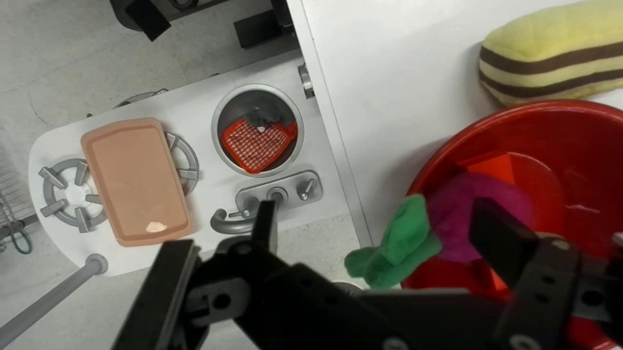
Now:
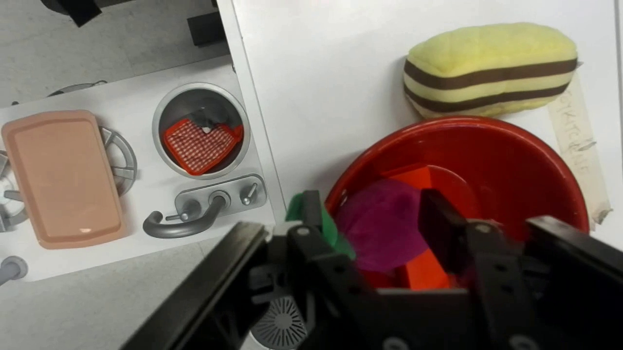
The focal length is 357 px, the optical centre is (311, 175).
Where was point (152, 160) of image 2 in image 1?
[212, 160]
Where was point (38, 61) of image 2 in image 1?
[102, 75]
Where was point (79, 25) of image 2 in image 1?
[151, 39]
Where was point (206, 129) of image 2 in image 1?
[261, 128]
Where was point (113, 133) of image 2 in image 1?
[176, 137]
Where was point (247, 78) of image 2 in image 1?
[318, 76]
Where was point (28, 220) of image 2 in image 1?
[107, 221]
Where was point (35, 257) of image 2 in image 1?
[114, 254]
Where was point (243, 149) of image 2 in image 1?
[297, 146]
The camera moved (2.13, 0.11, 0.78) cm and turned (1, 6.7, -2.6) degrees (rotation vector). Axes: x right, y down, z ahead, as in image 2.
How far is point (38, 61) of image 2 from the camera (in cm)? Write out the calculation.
In image 1: (102, 75)
Lens distortion: small
With the camera's turn undone = (102, 75) rotated by (-1, -6.7, 2.6) degrees = (48, 63)
Shift in x = 48 - 38 = 10 px
Pixels from centre = 48 - 311 = -263 px
Depth = (focal length * move right - pixels from centre * move ahead) / shift = (357 * 2.13 - (-263) * 0.78) / 10 = (760.41 - (-205.14)) / 10 = 965.55 / 10 = 96.6 cm
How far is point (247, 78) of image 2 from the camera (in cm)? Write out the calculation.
In image 1: (318, 76)
Lens distortion: small
With the camera's turn undone = (318, 76) rotated by (-1, -6.7, 2.6) degrees = (281, 82)
Shift in x = 281 - 247 = 34 px
Pixels from centre = 281 - 311 = -30 px
Depth = (focal length * move right - pixels from centre * move ahead) / shift = (357 * 2.13 - (-30) * 0.78) / 34 = (760.41 - (-23.4)) / 34 = 783.81 / 34 = 23.1 cm
